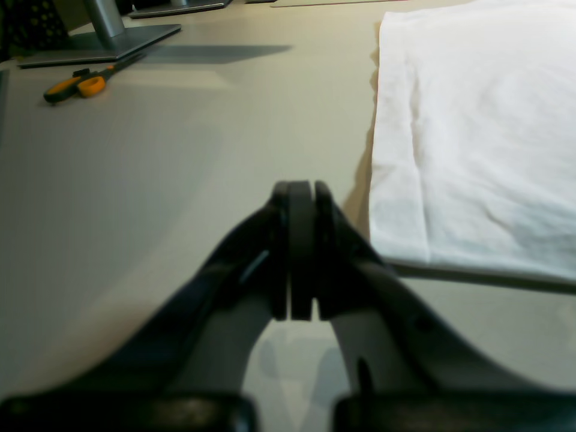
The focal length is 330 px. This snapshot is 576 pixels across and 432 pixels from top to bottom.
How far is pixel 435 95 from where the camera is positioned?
11.86 inches

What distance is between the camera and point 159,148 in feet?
1.07

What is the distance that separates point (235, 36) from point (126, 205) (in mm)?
500

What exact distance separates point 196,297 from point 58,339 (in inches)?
6.32

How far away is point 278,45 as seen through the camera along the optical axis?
0.53m

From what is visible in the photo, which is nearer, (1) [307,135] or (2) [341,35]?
(1) [307,135]

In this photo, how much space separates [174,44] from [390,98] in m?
0.53

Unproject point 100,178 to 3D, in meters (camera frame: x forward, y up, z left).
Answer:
(0.300, 0.034, 0.169)

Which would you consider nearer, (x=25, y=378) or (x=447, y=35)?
(x=25, y=378)

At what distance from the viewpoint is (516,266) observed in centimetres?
14.5

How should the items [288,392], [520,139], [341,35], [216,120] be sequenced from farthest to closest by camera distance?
[341,35] → [216,120] → [520,139] → [288,392]

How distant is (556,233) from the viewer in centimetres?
15.1

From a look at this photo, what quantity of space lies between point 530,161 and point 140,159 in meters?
0.32

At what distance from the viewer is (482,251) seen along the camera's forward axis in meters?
0.15

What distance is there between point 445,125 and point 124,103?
1.278 feet

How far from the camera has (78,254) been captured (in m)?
0.23

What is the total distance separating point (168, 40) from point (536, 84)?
676 mm

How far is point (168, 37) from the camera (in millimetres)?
716

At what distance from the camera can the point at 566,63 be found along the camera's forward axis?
30.2cm

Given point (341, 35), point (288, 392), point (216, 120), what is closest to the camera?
point (288, 392)

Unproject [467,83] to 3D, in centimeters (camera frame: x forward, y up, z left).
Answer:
(30.8, 12.8, -17.3)

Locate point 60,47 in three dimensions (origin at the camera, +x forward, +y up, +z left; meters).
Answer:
(0.691, 0.350, 0.472)

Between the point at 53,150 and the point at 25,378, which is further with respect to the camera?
the point at 53,150
